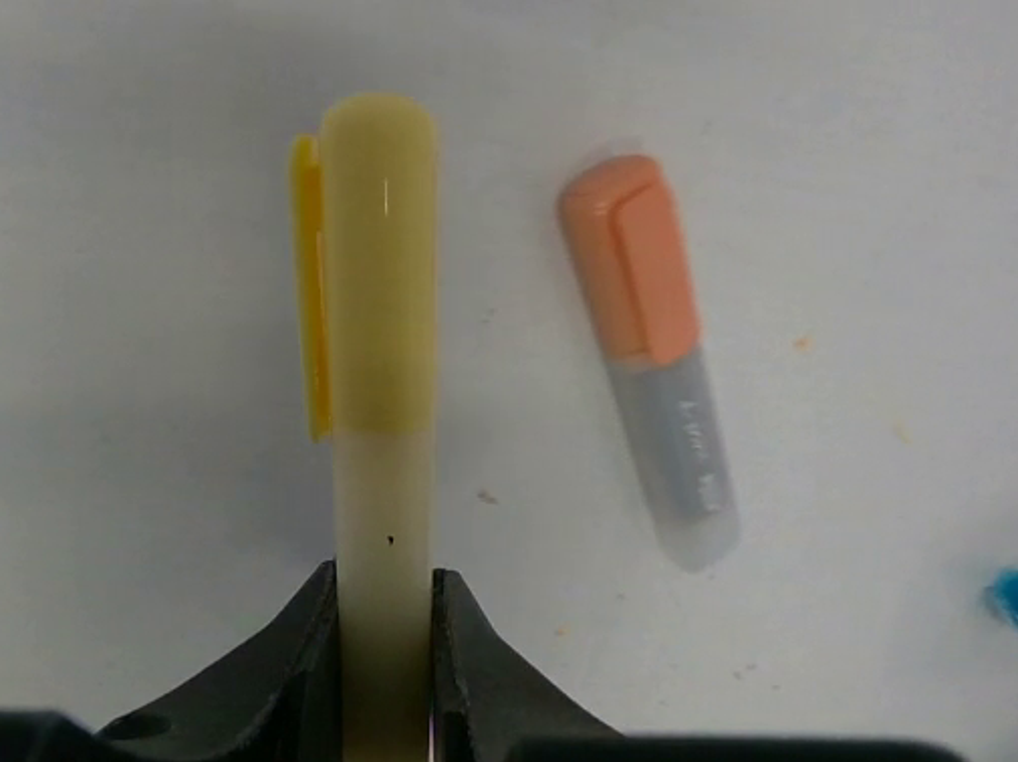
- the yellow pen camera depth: 9.0 centimetres.
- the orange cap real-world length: 4.6 centimetres.
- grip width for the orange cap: 2.4 centimetres.
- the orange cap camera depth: 16.7 centimetres.
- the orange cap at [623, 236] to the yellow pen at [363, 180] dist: 9.4 centimetres.
